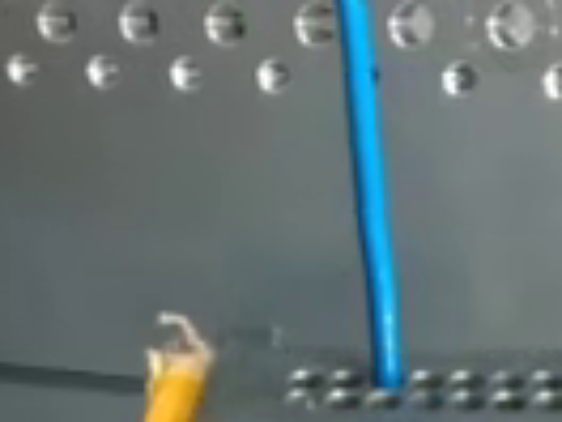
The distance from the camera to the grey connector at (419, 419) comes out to 11.1cm.
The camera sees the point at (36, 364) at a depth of 30.7cm.
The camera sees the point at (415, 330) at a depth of 26.2cm.
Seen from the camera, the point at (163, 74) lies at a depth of 27.9cm.
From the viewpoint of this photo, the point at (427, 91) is 25.3cm away.
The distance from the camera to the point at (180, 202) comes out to 28.2cm.
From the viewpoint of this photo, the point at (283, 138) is 26.9cm away.
